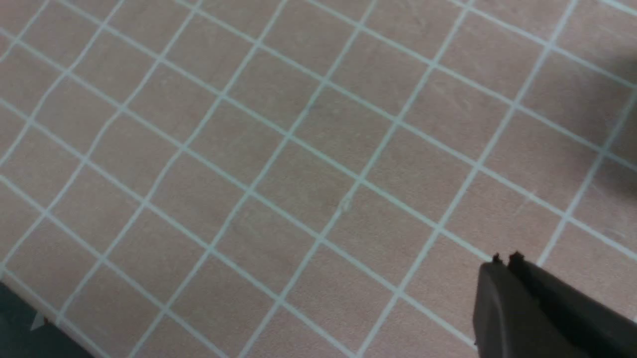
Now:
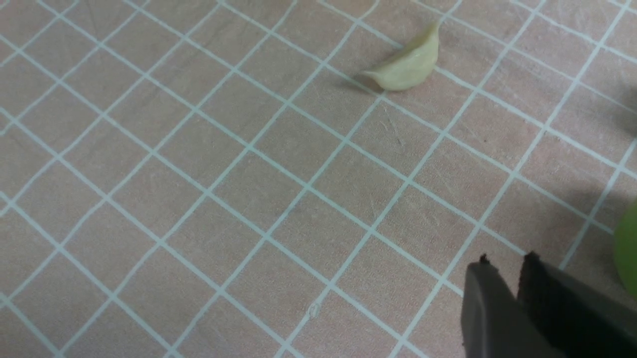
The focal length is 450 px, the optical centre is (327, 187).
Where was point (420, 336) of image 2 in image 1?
[457, 223]
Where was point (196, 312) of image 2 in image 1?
[228, 214]
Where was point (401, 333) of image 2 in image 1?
[437, 221]
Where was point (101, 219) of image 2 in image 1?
[120, 131]
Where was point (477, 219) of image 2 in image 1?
[512, 98]
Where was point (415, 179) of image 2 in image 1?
[440, 61]
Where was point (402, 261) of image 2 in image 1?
[432, 149]
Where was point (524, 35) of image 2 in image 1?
out of view
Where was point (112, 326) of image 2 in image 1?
[148, 233]
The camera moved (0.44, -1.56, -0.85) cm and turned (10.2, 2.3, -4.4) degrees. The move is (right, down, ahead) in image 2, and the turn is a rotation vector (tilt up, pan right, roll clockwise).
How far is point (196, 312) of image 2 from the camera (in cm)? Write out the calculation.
Match in image 1: (228, 214)
Lens distortion: small
With the camera's turn undone = (228, 214) rotated by (-10.2, -2.3, 4.4) degrees = (201, 288)
Shift in y = 288 - 312 = -24 px
Pixels from centre = 288 - 187 = 101 px
Depth = (focal length * move down - pixels from centre * move ahead) / shift = (450 * (-1.56) - 101 * (-0.85)) / (-24) = (-702 - (-85.85)) / (-24) = -616.15 / (-24) = 25.7 cm
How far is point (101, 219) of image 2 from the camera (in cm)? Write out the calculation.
Match in image 1: (120, 131)
Lens distortion: small
With the camera's turn undone = (120, 131) rotated by (-10.2, -2.3, 4.4) degrees = (102, 194)
Shift in y = 194 - 219 = -25 px
Pixels from centre = 194 - 187 = 7 px
Depth = (focal length * move down - pixels from centre * move ahead) / shift = (450 * (-1.56) - 7 * (-0.85)) / (-25) = (-702 - (-5.95)) / (-25) = -696.05 / (-25) = 27.8 cm
